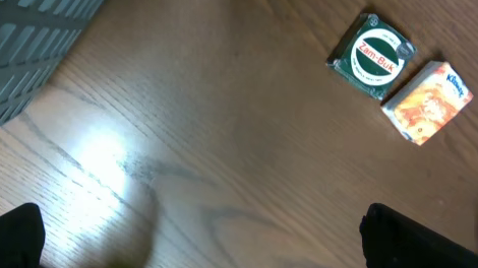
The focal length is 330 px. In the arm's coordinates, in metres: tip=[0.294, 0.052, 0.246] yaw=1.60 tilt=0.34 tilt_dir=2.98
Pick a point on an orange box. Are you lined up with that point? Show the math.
Orange box: pixel (428, 102)
Where the gripper would land: (182, 109)
Offset right in the picture ~ 0.246 m
Offset up in the picture ~ 0.013 m
Picture right, in the arm's axes = (cos(yaw), sin(yaw)) = (cos(1.60), sin(1.60)) = (-0.029, 1.000)
Picture up, in the arm's axes = (-sin(yaw), cos(yaw)) = (-1.000, -0.029)
Move = offset right * picture right + offset up * picture up = 0.246 * (-0.029, 1.000) + 0.013 * (-1.000, -0.029) = (-0.020, 0.246) m
Target = tip + move = (0.294, 0.052) + (-0.020, 0.246) = (0.274, 0.298) m
Length of the move = sqrt((-0.020)**2 + 0.246**2) = 0.247 m
Lined up (within 0.02 m)? 0.247 >= 0.02, so no
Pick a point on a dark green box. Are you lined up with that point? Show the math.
Dark green box: pixel (370, 57)
Where the gripper would land: (182, 109)
Offset right in the picture ~ 0.186 m
Offset up in the picture ~ 0.057 m
Picture right, in the arm's axes = (cos(yaw), sin(yaw)) = (cos(1.60), sin(1.60)) = (-0.029, 1.000)
Picture up, in the arm's axes = (-sin(yaw), cos(yaw)) = (-1.000, -0.029)
Move = offset right * picture right + offset up * picture up = 0.186 * (-0.029, 1.000) + 0.057 * (-1.000, -0.029) = (-0.062, 0.184) m
Target = tip + move = (0.294, 0.052) + (-0.062, 0.184) = (0.232, 0.236) m
Length of the move = sqrt((-0.062)**2 + 0.184**2) = 0.194 m
Lined up (within 0.02 m)? 0.194 >= 0.02, so no
